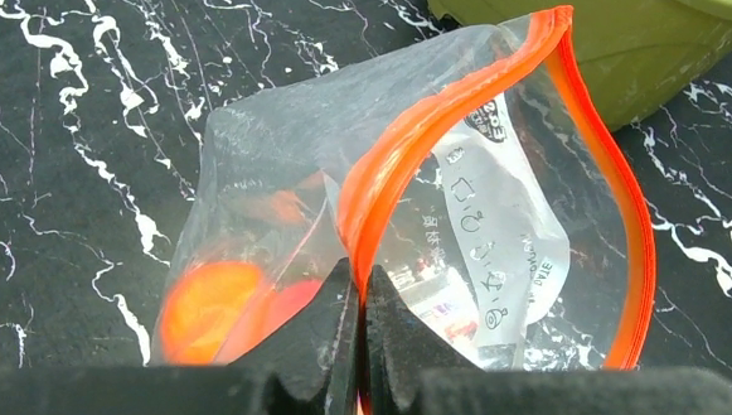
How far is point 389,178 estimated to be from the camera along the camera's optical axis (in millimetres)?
88

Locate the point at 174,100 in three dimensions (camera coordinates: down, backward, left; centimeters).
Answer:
(-8.1, -41.1, 14.4)

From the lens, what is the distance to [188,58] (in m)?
0.429

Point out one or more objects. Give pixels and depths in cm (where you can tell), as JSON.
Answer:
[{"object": "table", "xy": [34, 91], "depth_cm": 39.7}, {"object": "zip-top bag", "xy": [274, 141]}]

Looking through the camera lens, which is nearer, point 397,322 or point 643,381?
point 643,381

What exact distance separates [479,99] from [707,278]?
1.320 ft

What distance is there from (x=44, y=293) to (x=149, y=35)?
215 mm

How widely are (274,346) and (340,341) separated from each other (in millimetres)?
12

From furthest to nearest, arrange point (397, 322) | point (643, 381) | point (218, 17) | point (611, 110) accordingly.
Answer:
point (218, 17), point (611, 110), point (397, 322), point (643, 381)

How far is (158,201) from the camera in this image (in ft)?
1.230

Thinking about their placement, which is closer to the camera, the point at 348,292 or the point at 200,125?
the point at 348,292

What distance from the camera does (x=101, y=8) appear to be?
1.440 feet

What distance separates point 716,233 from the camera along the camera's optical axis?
17.03 inches

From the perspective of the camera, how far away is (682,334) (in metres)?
0.389

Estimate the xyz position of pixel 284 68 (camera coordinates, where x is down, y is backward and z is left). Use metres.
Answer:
(-0.111, -0.439, 0.066)

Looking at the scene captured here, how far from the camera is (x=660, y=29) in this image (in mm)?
328

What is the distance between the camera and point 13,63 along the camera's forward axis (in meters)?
0.404

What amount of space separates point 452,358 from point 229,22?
426 millimetres
